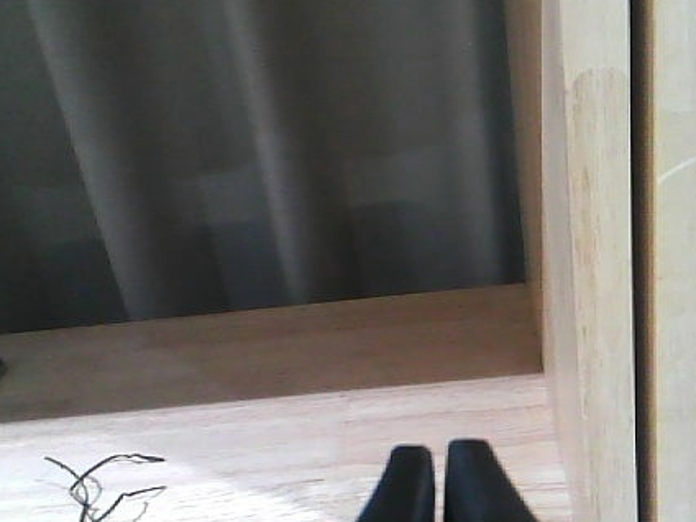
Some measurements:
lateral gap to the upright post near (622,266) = right: 5.7cm
